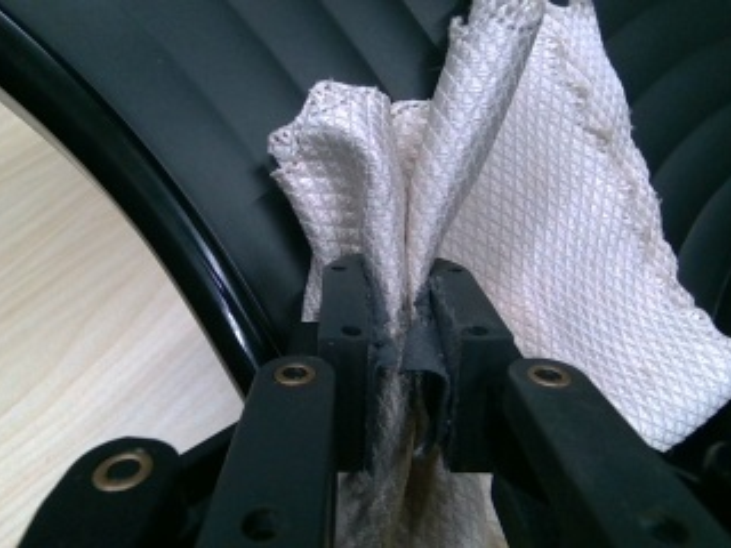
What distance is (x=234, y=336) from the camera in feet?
0.318

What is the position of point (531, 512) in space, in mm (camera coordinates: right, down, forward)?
(23, 33, 68)

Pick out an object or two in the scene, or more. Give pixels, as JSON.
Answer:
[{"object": "cloth", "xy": [537, 215]}]

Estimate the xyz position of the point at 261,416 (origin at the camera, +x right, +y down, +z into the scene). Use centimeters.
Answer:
(-1.3, 1.8, 6.3)

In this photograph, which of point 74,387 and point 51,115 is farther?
point 74,387

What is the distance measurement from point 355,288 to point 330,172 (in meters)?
0.037

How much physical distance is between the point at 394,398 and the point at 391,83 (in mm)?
105

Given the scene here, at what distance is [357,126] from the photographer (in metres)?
0.112

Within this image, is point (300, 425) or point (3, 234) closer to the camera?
point (300, 425)

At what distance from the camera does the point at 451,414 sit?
0.273ft

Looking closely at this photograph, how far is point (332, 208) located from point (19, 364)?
22.7 cm

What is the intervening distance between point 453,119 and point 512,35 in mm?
28

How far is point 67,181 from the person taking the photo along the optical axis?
1.000 ft

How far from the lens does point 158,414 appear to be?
240 mm

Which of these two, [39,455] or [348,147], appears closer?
[348,147]

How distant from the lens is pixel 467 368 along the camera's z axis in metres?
0.079

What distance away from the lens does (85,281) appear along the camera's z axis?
0.273 meters

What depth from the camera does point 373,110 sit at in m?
0.118
